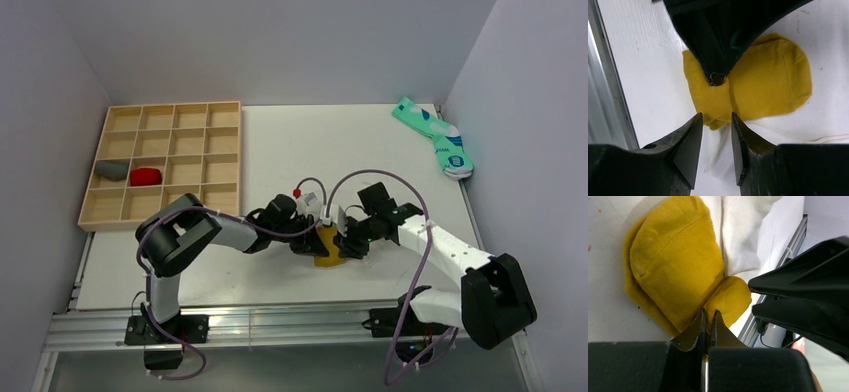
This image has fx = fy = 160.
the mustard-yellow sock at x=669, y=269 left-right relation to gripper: left
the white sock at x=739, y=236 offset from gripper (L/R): 29 millimetres right
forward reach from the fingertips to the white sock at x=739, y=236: 84 millimetres
